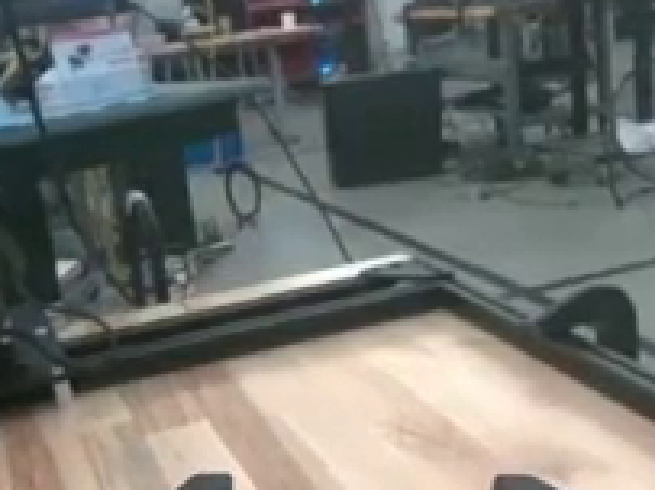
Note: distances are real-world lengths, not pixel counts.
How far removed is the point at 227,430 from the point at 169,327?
0.194 metres

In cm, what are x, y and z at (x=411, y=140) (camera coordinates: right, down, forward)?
(33.3, -41.7, 431.5)

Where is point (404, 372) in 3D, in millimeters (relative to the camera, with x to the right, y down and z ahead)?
(53, 89, 725)

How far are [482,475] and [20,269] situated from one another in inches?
14.84

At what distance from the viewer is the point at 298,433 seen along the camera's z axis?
2.124 ft

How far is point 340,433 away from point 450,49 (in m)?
3.998

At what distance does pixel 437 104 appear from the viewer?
4.350 metres

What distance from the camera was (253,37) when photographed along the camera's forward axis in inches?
168.49

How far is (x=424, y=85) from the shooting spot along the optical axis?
14.128ft

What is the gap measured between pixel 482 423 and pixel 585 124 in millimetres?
3978

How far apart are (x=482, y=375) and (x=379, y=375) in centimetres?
7.2

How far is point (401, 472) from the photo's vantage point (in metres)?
0.585

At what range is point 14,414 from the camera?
726 millimetres

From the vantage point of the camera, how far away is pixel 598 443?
0.592 metres

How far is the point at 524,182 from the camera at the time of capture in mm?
4411

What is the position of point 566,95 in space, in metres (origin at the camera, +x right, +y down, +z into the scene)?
(0.985, -0.614, 4.473)

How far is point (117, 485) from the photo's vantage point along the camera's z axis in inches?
23.69
